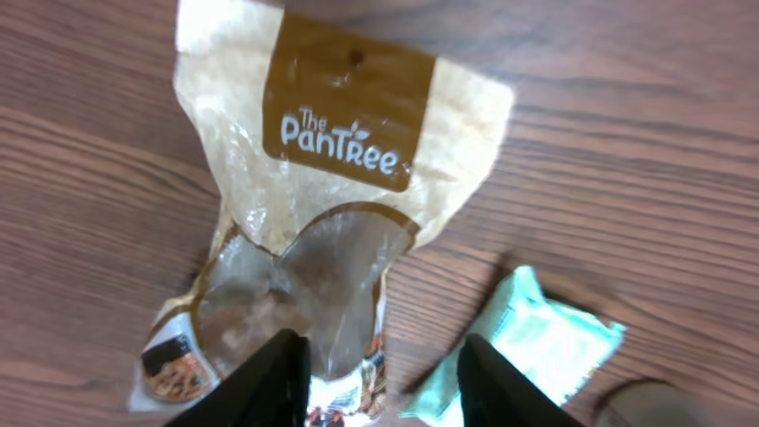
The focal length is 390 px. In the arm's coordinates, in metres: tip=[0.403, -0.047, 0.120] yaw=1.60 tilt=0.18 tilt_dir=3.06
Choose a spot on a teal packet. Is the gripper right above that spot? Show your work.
Teal packet: pixel (552, 338)
Where the gripper would land: (375, 235)
Error right in the image ~ 0.097 m
Error up in the image ~ -0.064 m
Image right, in the arm's axes = (cos(yaw), sin(yaw)) = (cos(1.60), sin(1.60)) = (-0.029, 1.000)
Image up, in the arm's axes = (-sin(yaw), cos(yaw)) = (-1.000, -0.029)
Move = error right * image right + error up * image up = 0.097 * (-0.029, 1.000) + (-0.064) * (-1.000, -0.029) = (0.061, 0.099) m
New position = tip + move = (0.403, -0.047) + (0.061, 0.099) = (0.464, 0.052) m
Length of the move = sqrt(0.061**2 + 0.099**2) = 0.116 m
Lined up (within 0.02 m)? 0.116 >= 0.02, so no
